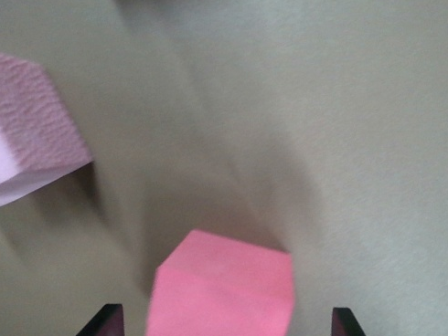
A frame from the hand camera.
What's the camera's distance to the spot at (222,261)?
Its depth is about 0.164 m.
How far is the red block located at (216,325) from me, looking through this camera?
Roughly 0.138 m from the viewpoint.
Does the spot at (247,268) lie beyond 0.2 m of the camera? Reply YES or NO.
NO
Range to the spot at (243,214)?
The spot at (243,214) sits about 0.201 m away.
